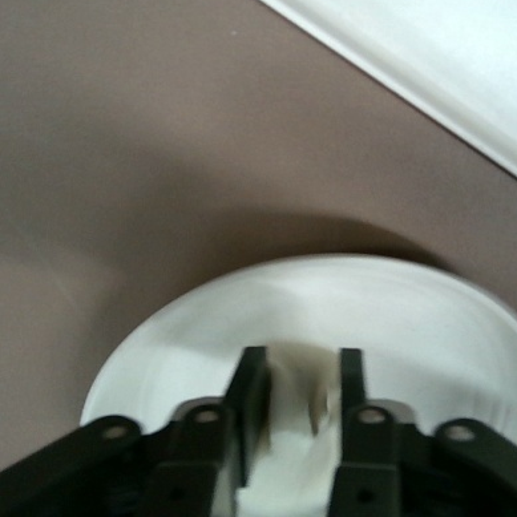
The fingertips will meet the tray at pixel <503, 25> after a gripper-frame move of 6.5 cm right, 11.9 cm up and 1.4 cm forward.
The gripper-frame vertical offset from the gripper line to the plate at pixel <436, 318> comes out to 1.9 cm up.
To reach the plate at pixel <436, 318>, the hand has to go right.
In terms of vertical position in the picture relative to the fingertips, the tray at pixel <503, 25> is further up.
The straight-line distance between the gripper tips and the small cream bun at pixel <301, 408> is 0.9 cm.
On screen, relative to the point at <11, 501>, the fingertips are higher.
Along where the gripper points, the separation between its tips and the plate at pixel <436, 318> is 2.4 cm.
